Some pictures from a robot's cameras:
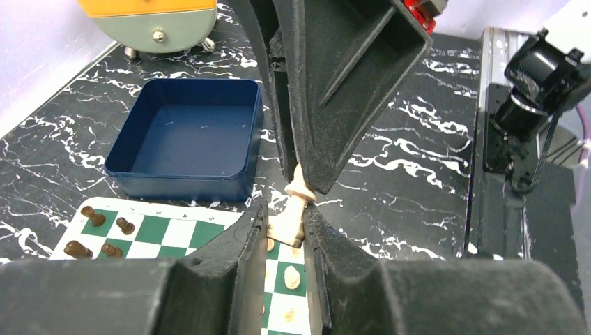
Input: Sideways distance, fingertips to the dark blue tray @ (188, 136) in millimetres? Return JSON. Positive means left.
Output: {"left_mm": 158}
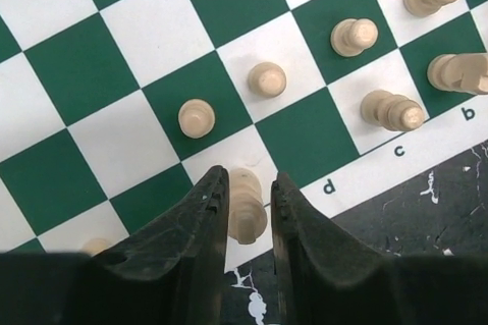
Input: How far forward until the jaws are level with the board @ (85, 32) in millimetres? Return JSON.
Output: {"result_mm": 69}
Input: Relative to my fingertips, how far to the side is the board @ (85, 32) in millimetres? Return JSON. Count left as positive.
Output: {"left_mm": 70}
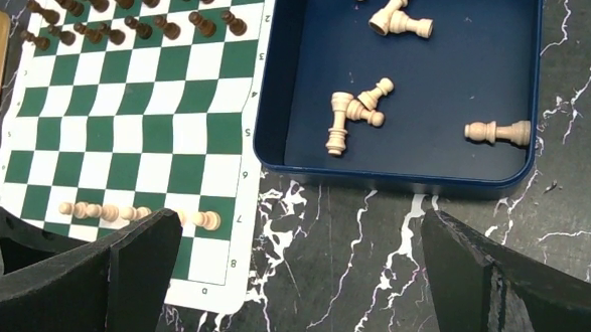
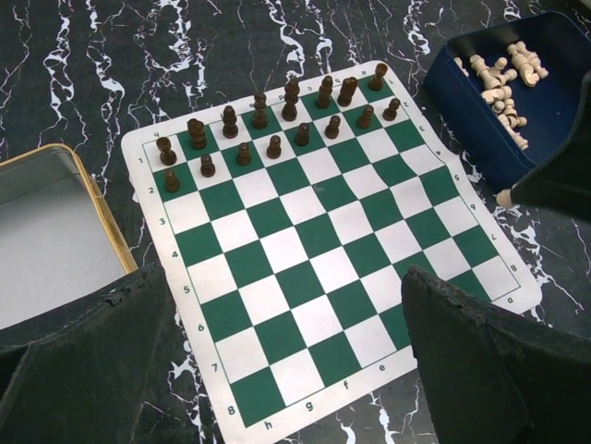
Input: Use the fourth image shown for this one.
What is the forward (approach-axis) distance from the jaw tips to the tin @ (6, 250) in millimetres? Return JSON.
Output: {"result_mm": 136}
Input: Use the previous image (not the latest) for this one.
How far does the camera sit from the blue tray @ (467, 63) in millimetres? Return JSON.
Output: {"result_mm": 328}
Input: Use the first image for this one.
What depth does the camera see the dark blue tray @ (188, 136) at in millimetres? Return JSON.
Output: {"result_mm": 475}
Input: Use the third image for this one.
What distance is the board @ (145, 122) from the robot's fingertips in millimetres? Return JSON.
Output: {"result_mm": 321}
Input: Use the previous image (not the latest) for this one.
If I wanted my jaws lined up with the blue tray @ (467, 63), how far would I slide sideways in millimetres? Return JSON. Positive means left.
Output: {"left_mm": -121}
